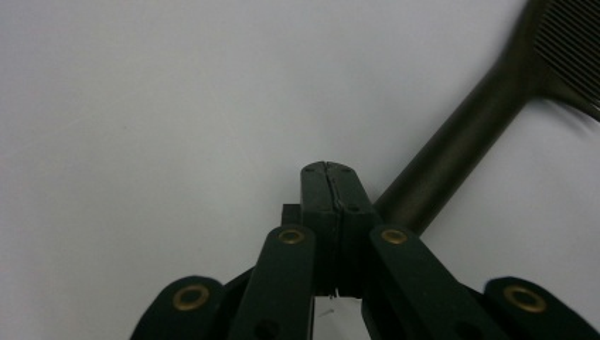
what is distance of point (54,174) to the camera
Measure in millimetres. No need to be exact. ~132 millimetres
What's the distance from my viewpoint to point (493,43), in millimetres? No need to be exact. ~132 millimetres
Depth estimate for point (476,250), please. Measure in millimetres. No need to be exact. ~114 millimetres
In the actual world, point (235,240) is how far from point (220,40), in millimetres? No need to be exact. ~90 millimetres
distance from camera to point (220,40), in millimetres? No need to be exact. ~141 millimetres
Estimate how far from the lens point (235,240) is. Measure in millimetres. No need to be exact. ~121 millimetres
Please report the distance between the lens and point (312,258). Measure in millimetres. No need to be exact. ~63 millimetres
How far is point (129,262) from where the picture was taken, in millimetres? No need to be exact. ~121 millimetres
